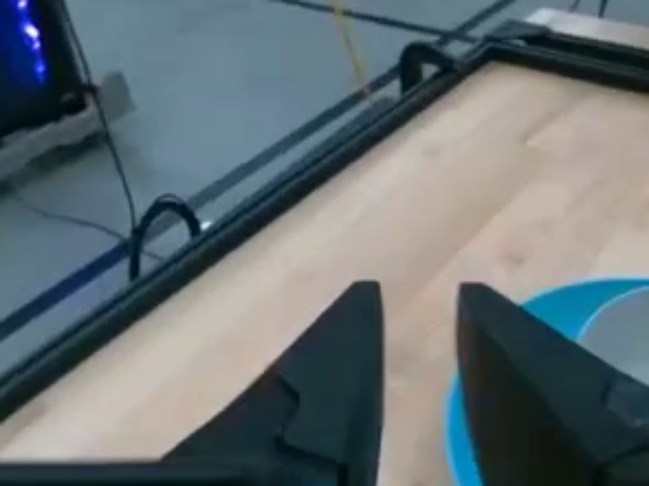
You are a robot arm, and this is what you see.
Guess how far pixel (14, 293) is from the lens. [m] Answer: approximately 1.95 meters
I'm trying to figure out if pixel (113, 106) or pixel (139, 5) is closer to the camera. Which? Answer: pixel (113, 106)
Who is nearer to the camera, pixel (91, 410) or pixel (234, 34)? Answer: pixel (91, 410)
Where along the depth axis is pixel (599, 339), counting from the camera? [m] Answer: approximately 0.41 meters
